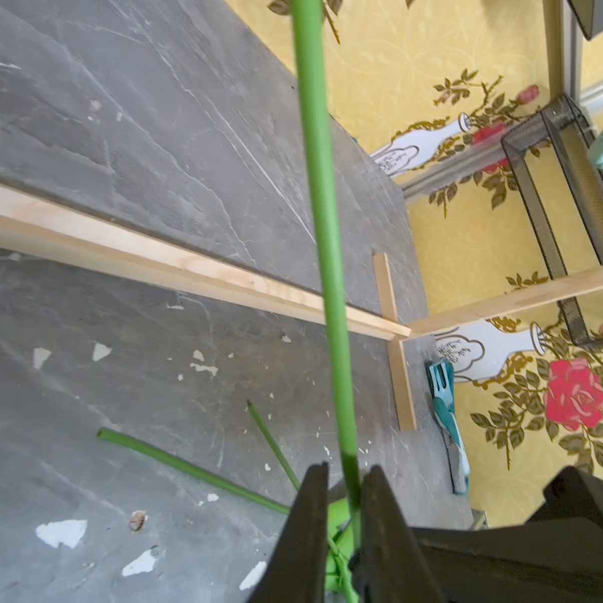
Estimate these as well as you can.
How much lateral travel brings the tool tip in line with the green stem at (117, 438)?
[a] left 5.2 inches [b] right 5.2 inches
a
Along the gripper's pointing direction, would the green stem at (117, 438) lie beyond a 2 inches advance?
[a] No [b] Yes
b
